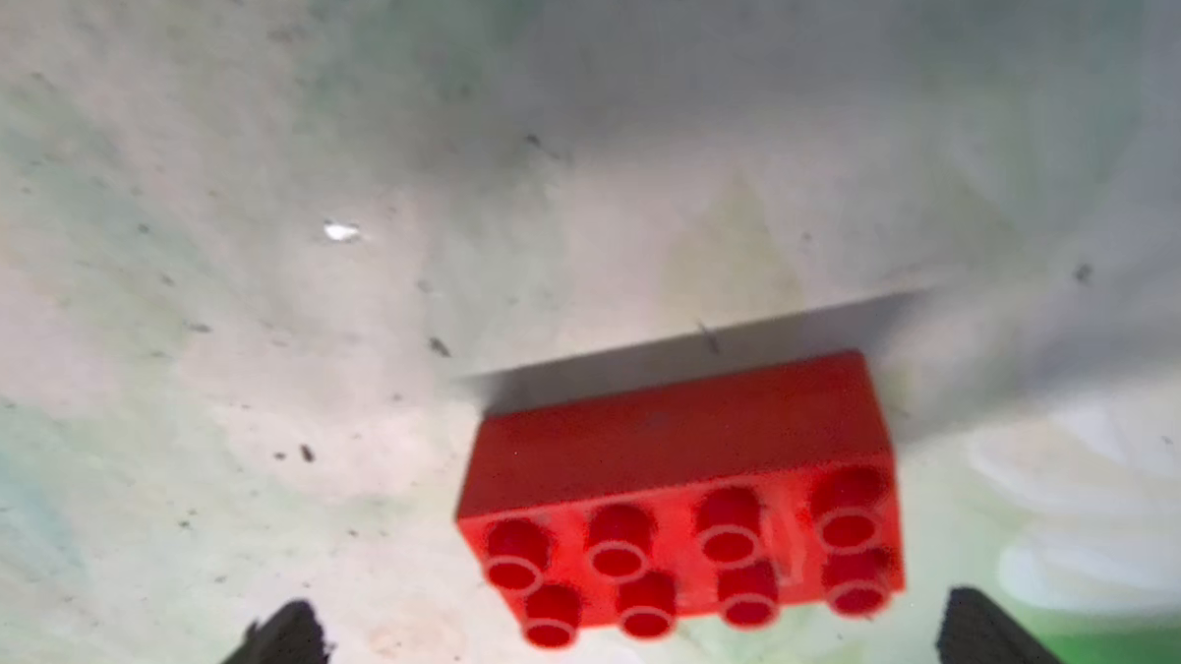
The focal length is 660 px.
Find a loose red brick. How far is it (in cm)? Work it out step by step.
Position in the image: (684, 503)
Opposite edges: (472, 551), (896, 478)
Span in pixels = √((896 − 472)² + (551 − 478)²) = 430 px
Actual span ≈ 6.1 cm
Distance from the camera = focal length × actual span / span in pixels = 660 × 6.1 / 430 = 9.4 cm
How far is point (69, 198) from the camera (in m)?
0.094
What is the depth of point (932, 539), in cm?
12.3
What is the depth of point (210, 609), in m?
0.153
